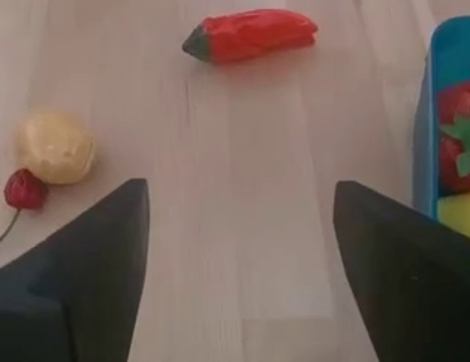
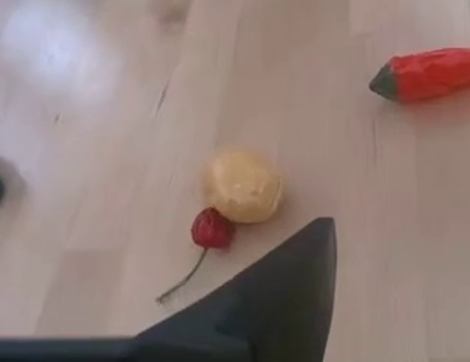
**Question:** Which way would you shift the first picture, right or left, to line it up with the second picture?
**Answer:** Right

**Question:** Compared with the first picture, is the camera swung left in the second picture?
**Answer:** Yes

